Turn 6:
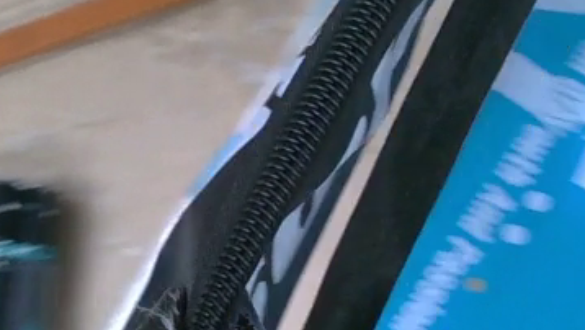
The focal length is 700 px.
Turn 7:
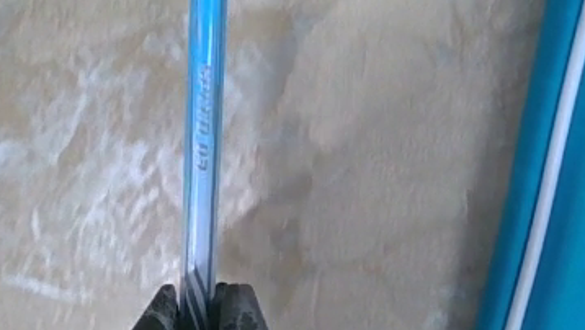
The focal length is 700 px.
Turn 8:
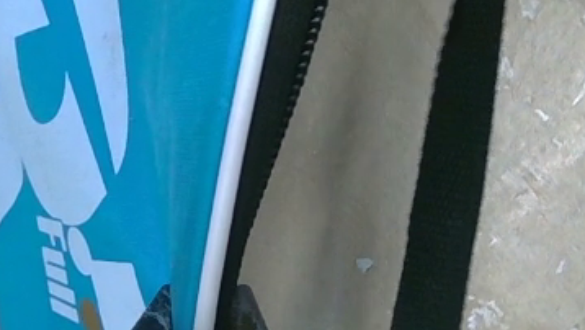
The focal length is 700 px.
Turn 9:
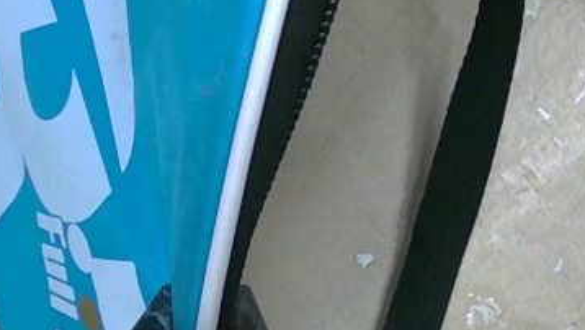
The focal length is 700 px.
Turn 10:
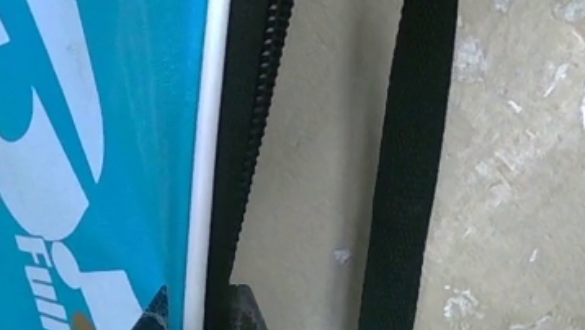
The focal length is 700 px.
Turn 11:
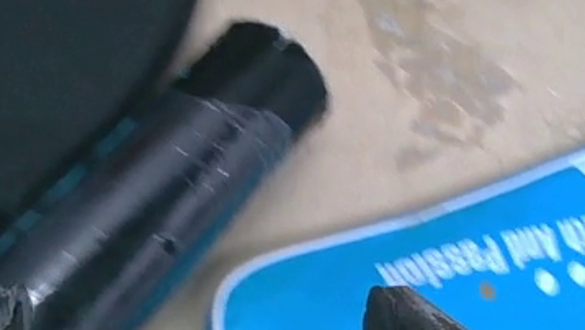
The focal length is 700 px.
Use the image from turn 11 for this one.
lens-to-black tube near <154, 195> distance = 10.7in.
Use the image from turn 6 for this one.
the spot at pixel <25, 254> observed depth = 15.3in.
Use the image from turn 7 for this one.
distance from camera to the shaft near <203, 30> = 6.3in.
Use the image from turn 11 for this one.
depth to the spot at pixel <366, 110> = 16.0in.
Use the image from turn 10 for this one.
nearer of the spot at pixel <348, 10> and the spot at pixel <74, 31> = The spot at pixel <74, 31>.
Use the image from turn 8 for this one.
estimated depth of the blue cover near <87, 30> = 6.9in.
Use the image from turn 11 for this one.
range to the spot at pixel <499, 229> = 14.3in.
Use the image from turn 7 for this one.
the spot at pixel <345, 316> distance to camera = 6.5in.
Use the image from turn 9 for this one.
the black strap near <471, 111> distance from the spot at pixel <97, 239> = 5.3in.
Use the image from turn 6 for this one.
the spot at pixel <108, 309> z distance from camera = 17.1in.
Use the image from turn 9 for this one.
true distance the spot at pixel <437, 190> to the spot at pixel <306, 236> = 1.9in.
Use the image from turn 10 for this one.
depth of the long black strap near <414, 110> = 9.7in.
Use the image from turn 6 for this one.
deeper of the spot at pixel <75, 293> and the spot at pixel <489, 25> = The spot at pixel <75, 293>.
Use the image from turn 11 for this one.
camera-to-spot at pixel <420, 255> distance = 13.4in.
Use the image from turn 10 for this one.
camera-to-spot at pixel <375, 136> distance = 9.7in.
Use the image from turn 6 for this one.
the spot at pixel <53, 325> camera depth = 17.0in.
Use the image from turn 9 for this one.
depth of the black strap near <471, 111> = 9.7in.
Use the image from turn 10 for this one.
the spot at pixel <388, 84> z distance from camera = 9.7in.
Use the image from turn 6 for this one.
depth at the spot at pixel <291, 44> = 18.3in.
